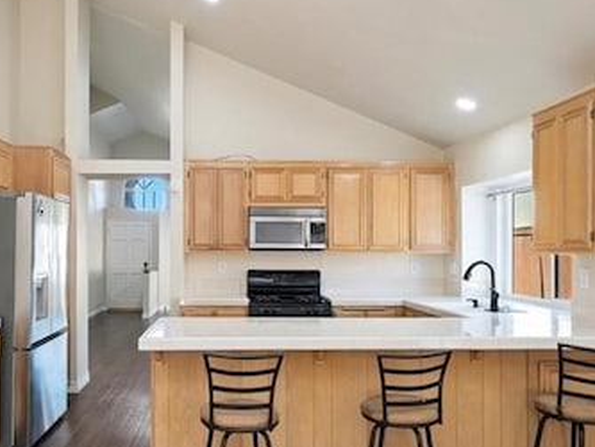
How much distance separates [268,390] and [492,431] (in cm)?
143

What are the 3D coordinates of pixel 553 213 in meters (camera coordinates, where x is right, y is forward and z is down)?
(1.52, 3.49, -0.05)

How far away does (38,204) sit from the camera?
3.75 meters

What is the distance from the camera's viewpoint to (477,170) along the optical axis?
203 inches

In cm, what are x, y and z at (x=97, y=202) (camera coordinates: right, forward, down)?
(-411, 1083, -41)

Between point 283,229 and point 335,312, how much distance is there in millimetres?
912

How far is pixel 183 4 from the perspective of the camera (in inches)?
186

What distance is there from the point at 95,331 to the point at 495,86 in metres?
7.11

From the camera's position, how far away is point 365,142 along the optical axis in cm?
587

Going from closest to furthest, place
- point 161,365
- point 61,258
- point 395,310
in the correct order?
1. point 161,365
2. point 61,258
3. point 395,310

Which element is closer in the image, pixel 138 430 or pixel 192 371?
pixel 192 371

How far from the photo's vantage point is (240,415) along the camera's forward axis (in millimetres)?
2599

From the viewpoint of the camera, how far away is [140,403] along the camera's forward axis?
4.79m

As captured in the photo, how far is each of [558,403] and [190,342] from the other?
191cm

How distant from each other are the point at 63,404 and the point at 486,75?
4.08m

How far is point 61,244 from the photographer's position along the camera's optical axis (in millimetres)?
4243

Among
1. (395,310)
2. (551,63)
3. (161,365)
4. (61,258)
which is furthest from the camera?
(395,310)

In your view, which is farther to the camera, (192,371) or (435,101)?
(435,101)

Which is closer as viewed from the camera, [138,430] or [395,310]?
[138,430]

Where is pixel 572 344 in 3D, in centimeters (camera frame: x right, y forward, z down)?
(143, 304, 64)

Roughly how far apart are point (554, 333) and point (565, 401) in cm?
37

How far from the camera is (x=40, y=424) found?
3770mm

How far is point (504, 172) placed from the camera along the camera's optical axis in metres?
4.68
